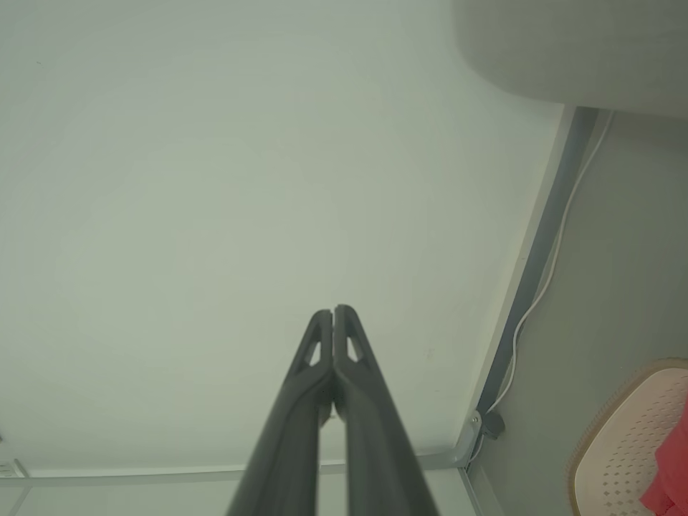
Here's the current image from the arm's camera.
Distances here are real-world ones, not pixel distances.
the spot at x=600, y=287 → the spot at x=674, y=498 length: 14 in
depth of the spot at x=61, y=136: 21 in
range to the spot at x=344, y=241: 27 in
measured depth of the spot at x=600, y=287: 25 in
the spot at x=671, y=155 to the spot at x=671, y=466 dist: 16 in
estimated depth of the spot at x=671, y=466: 15 in
true distance the spot at x=507, y=322 to the spot at x=344, y=241: 18 in
the spot at x=507, y=322 depth (from camera): 33 in
